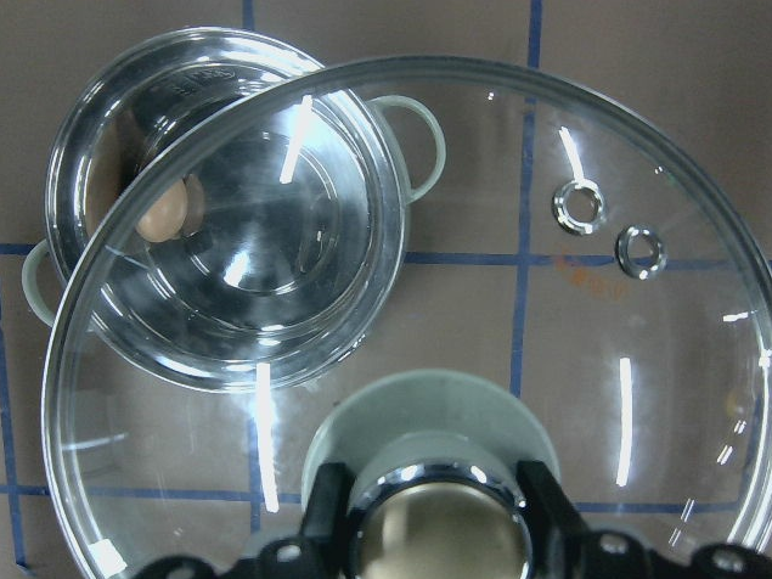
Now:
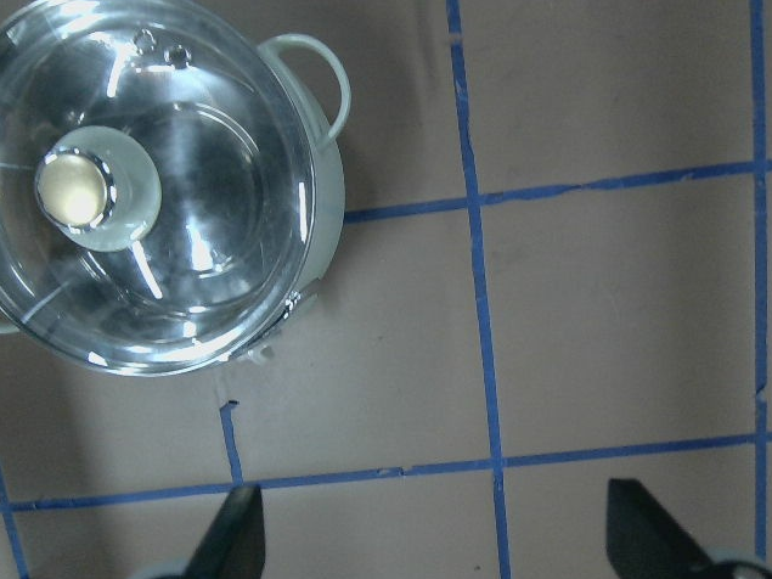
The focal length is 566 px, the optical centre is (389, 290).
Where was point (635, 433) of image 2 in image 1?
[636, 495]
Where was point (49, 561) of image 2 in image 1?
[49, 548]
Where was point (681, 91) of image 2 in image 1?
[726, 189]
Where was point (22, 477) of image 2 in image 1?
[36, 462]
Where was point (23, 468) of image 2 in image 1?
[39, 454]
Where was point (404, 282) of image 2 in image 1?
[445, 326]
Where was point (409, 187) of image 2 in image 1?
[464, 238]
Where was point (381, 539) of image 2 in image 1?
hidden
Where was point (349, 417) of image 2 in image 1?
hidden
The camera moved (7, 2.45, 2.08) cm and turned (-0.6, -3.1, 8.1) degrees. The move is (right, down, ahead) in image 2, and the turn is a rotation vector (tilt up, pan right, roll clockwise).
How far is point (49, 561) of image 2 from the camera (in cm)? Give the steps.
Same point in image 1: (49, 548)
Lens distortion: small
Corrected for the turn = (49, 548) rotated by (0.6, 3.1, -8.1) degrees = (128, 575)
Disparity in x = 128 - 49 = 79 px
Pixels from centre = 128 - 389 = -261 px
Depth = (focal length × move right - pixels from centre × move ahead) / disparity = (566 × 7 - (-261) × 2.08) / 79 = (3962 - (-542.88)) / 79 = 4504.88 / 79 = 57.0 cm
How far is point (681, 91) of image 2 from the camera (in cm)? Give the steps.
Same point in image 1: (726, 189)
Lens distortion: small
Corrected for the turn = (726, 189) rotated by (0.6, 3.1, -8.1) degrees = (751, 129)
Disparity in x = 751 - 681 = 70 px
Pixels from centre = 751 - 389 = 362 px
Depth = (focal length × move right - pixels from centre × move ahead) / disparity = (566 × 7 - 362 × 2.08) / 70 = (3962 - 752.96) / 70 = 3209.04 / 70 = 45.8 cm
